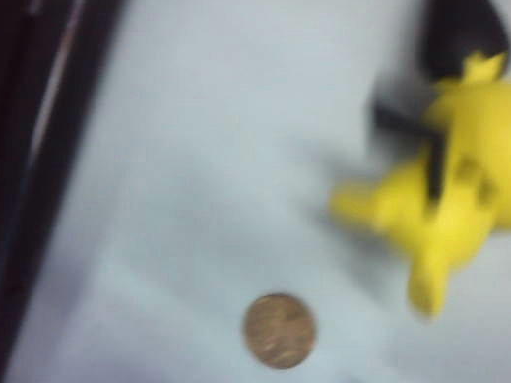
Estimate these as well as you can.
Query: Check whether the width of the coin is under 0.9 centimeters. True or false?
Result: False
Query: From this vantage point, how far off is the coin?
Result: The camera is 11.8 centimeters from the coin.
